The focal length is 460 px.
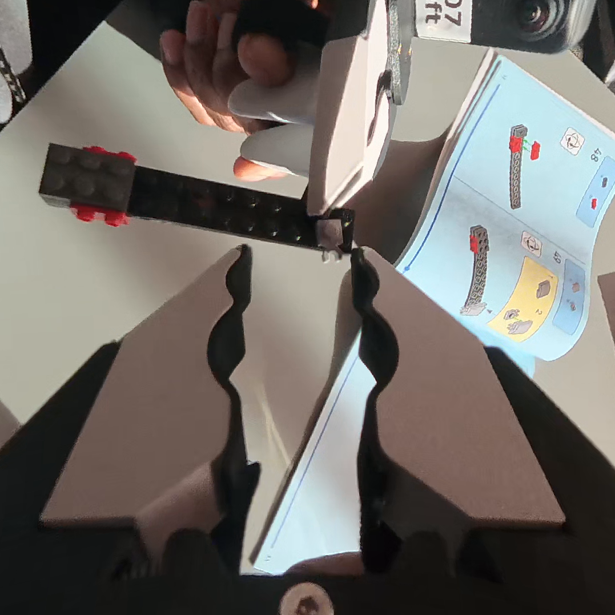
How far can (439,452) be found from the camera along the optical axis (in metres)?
0.07

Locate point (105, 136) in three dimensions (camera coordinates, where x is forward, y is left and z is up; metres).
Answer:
(0.266, 0.118, 0.101)

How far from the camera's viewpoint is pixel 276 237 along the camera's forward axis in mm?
148

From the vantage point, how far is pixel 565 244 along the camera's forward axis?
32.4 cm

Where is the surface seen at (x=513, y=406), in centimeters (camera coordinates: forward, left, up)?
(8.2, -3.7, -1.7)

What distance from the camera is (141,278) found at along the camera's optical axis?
27.0 cm

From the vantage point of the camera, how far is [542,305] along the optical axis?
0.29 meters

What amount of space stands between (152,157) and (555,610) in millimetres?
278

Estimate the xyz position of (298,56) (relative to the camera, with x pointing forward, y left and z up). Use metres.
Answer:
(0.180, 0.003, 0.100)

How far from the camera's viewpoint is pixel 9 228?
0.837 ft

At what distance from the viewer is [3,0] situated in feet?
0.70

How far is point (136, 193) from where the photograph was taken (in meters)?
0.14

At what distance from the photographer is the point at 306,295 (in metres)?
0.29
